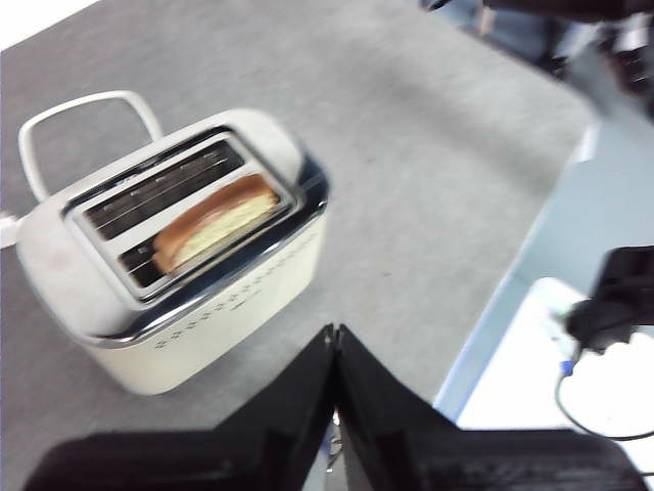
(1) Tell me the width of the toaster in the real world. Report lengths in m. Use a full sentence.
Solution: Width-wise, the toaster comes in at 0.252 m.
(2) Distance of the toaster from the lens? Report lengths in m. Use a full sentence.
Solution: Relative to the camera, the toaster sits at a depth of 0.404 m.
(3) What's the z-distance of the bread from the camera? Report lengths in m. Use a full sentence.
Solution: From the viewpoint of this photo, the bread is 0.381 m away.
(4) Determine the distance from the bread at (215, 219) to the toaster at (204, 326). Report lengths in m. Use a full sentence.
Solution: Going straight from the bread to the toaster covers 0.096 m.
